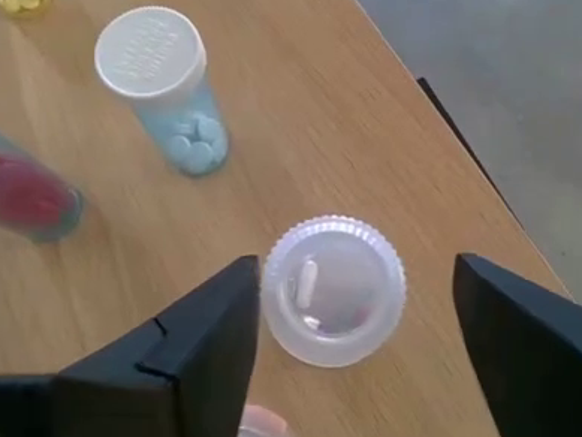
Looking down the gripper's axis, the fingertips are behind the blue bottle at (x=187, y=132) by 0.045 m.
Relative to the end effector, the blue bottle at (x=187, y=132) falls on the left.
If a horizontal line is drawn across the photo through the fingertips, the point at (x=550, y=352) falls below it.
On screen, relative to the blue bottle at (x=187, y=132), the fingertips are lower.
